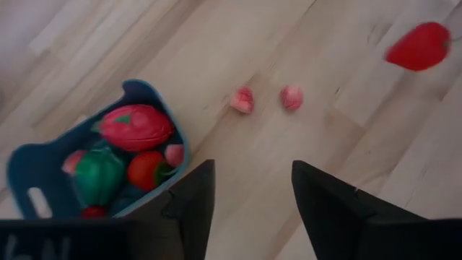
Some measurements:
**Would moving the gripper 0.05m in its pointing direction leave it still before the small teal-blue plastic tub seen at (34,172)?**
yes

**Could you tell me how far to the left or right the small teal-blue plastic tub is from the fingers?**
0.204m left or so.

